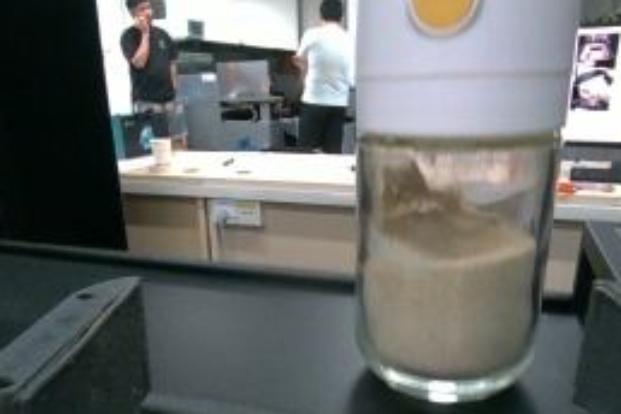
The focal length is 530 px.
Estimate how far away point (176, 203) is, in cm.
163.1
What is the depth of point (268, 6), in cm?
531.7
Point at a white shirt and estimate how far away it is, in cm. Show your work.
Position in the image: (326, 44)
Endpoints: (324, 25), (324, 104)
Apparent span = 104 - 25 = 79 px
Physical span ≈ 55.2 cm
Distance = focal length × physical span / apparent span = 530 × 55.2 / 79 = 370.3 cm
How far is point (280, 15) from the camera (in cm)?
547.3
